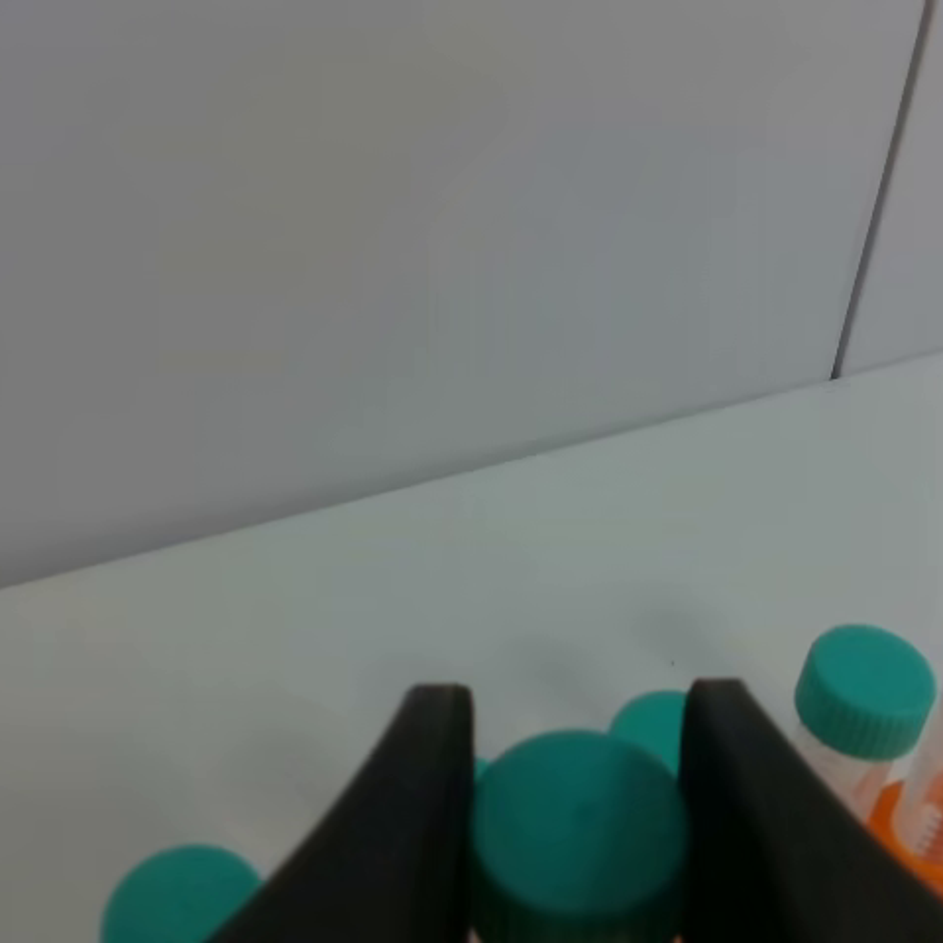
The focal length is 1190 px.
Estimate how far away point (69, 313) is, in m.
0.333
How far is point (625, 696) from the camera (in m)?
0.354
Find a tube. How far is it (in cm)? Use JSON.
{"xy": [576, 835], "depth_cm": 10.4}
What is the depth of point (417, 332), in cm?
39.3
